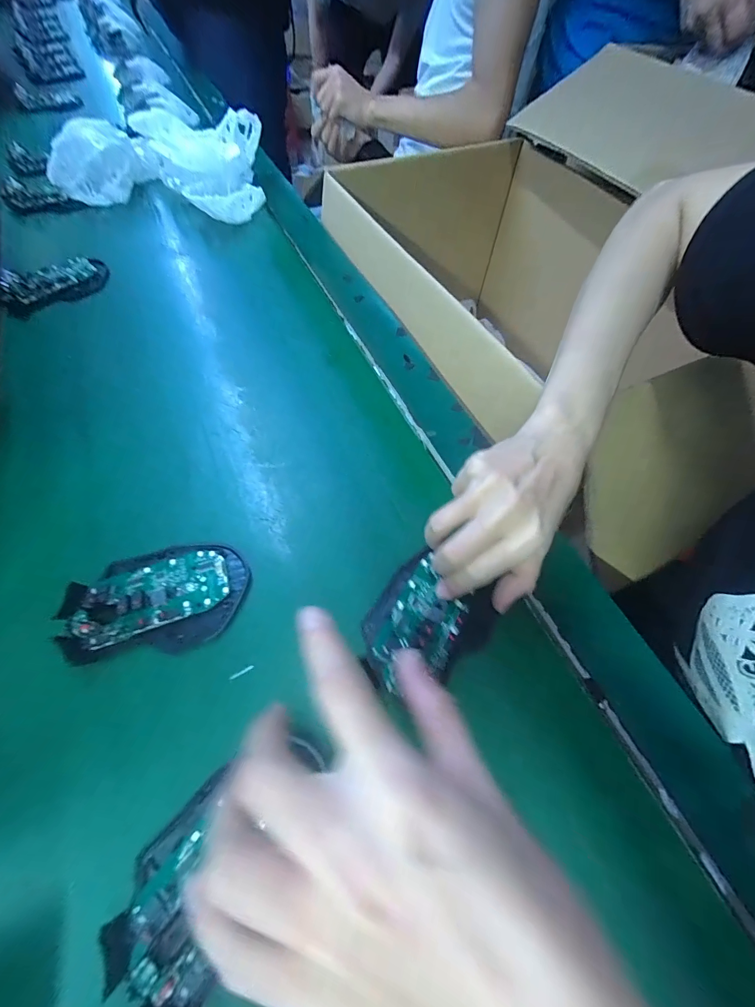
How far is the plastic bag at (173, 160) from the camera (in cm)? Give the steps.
Edge pixels: (47, 164), (253, 170)
Physical size ~ 29.1 cm
Apparent size = sqrt((253 - 47)**2 + (170 - 164)**2) = 206 px
Focal length ~ 360 px
Depth = focal length * physical size / apparent size = 360 * 29.1 / 206 = 50.9 cm
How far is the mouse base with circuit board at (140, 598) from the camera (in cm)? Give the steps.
Edge pixels: (56, 614), (248, 591)
Physical size ~ 13.5 cm
Apparent size = sqrt((248 - 56)**2 + (614 - 591)**2) = 193 px
Depth = focal length * physical size / apparent size = 360 * 13.5 / 193 = 25.2 cm
